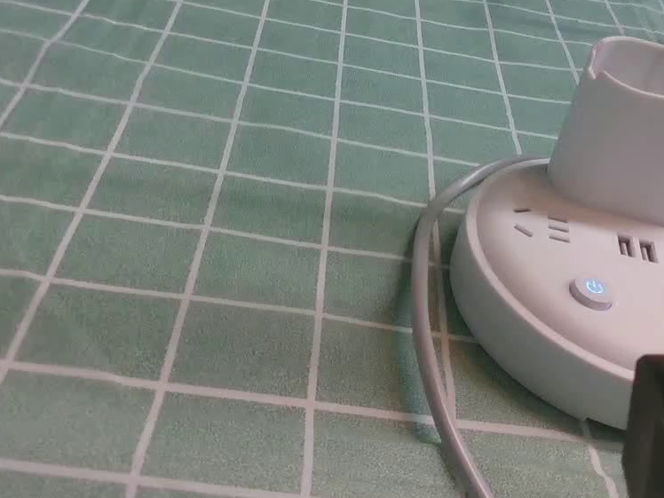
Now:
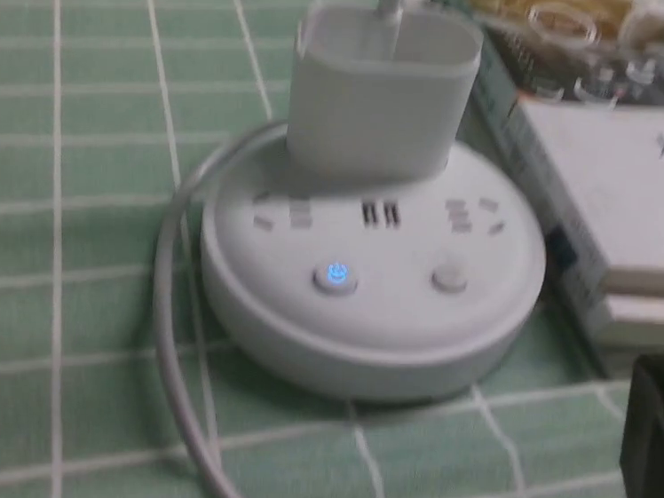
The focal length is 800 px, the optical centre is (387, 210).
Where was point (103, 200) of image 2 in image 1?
[368, 194]
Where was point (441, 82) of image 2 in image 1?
out of view
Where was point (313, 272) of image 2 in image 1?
[570, 281]
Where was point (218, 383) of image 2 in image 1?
[458, 371]
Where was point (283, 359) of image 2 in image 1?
[529, 359]
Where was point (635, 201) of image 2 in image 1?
out of view
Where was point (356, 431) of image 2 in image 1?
[589, 448]
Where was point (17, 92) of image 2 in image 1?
[303, 96]
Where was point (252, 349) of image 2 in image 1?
[497, 345]
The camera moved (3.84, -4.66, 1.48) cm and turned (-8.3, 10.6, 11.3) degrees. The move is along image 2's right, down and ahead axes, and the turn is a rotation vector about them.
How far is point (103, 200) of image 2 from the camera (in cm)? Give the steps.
Same point in image 1: (368, 194)
Lens distortion: small
With the camera's turn undone = (368, 194) rotated by (8.3, -10.6, -11.3) degrees = (202, 95)
Shift in y = 95 - 200 = -105 px
Pixels from centre = 95 - 210 = -115 px
Depth = (focal length * move down - pixels from centre * move ahead) / shift = (800 * (-4.66) - (-115) * 1.48) / (-105) = (-3728 - (-170.2)) / (-105) = -3557.8 / (-105) = 33.9 cm
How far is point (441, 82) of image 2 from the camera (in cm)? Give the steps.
Same point in image 1: out of view, so can't triangulate
Depth ~ 29.5 cm
